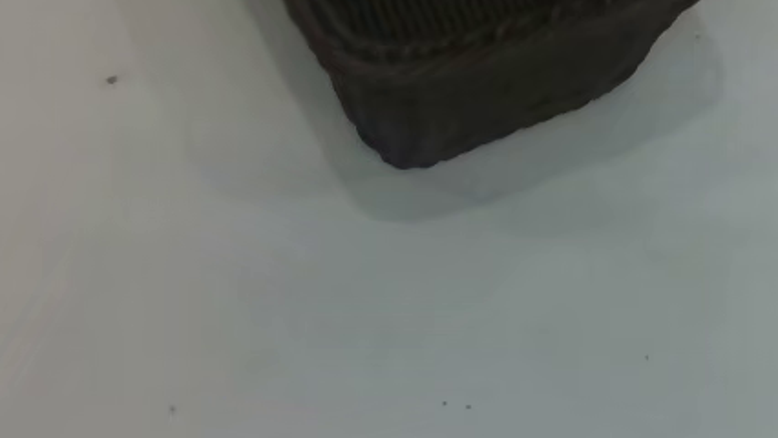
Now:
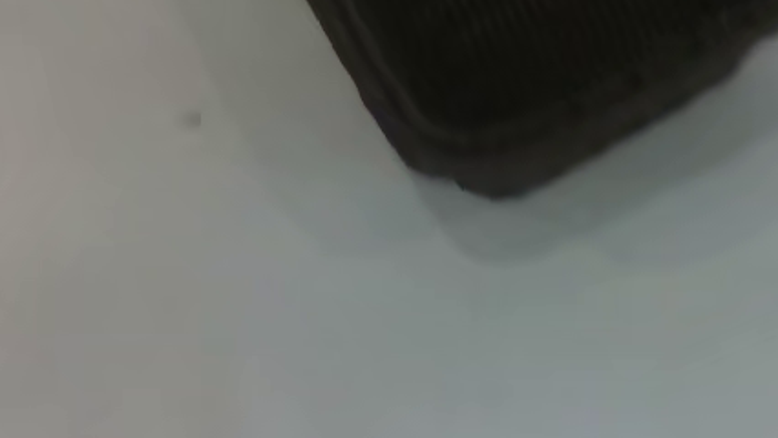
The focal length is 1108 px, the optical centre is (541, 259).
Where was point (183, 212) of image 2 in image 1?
[89, 156]
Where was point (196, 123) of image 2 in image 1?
[113, 80]
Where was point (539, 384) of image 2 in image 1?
[430, 332]
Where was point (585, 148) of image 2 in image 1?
[492, 106]
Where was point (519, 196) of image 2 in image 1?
[424, 168]
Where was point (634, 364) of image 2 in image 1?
[524, 320]
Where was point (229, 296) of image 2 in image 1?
[125, 233]
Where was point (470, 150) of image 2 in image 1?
[389, 58]
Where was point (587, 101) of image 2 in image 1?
[500, 31]
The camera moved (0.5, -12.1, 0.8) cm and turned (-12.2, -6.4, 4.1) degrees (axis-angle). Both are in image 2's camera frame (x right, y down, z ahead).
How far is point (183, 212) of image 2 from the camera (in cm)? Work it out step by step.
Same point in image 1: (89, 156)
Lens distortion: small
Corrected for the turn = (89, 156) rotated by (12.2, 6.4, -4.1) degrees = (199, -53)
Shift in y = -53 − 212 = -265 px
Pixels from centre = -53 − 259 = -312 px
Depth = (focal length × move down − pixels from centre × move ahead) / shift = (1108 × (-12.1) − (-312) × 0.8) / (-265) = (-13406.8 − (-249.6)) / (-265) = -13157.2 / (-265) = 49.6 cm
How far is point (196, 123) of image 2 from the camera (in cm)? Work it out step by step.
Same point in image 1: (113, 80)
Lens distortion: small
Corrected for the turn = (113, 80) rotated by (12.2, 6.4, -4.1) degrees = (211, -135)
Shift in y = -135 − 123 = -258 px
Pixels from centre = -135 − 259 = -394 px
Depth = (focal length × move down − pixels from centre × move ahead) / shift = (1108 × (-12.1) − (-394) × 0.8) / (-258) = (-13406.8 − (-315.2)) / (-258) = -13091.6 / (-258) = 50.7 cm
